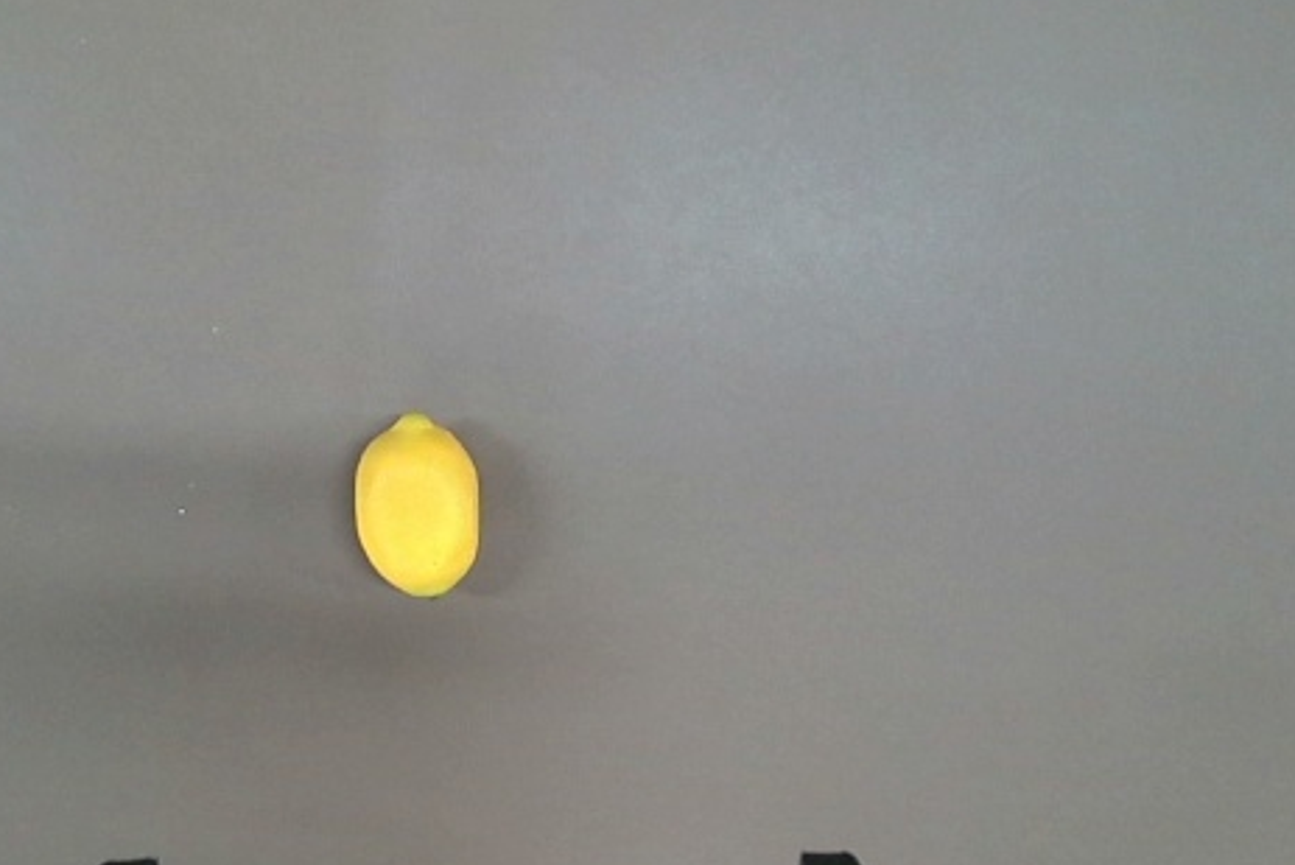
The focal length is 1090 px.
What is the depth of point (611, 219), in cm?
54.6
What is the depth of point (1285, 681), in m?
0.572
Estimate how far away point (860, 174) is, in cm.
53.9
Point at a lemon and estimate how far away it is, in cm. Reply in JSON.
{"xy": [418, 474], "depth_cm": 51.8}
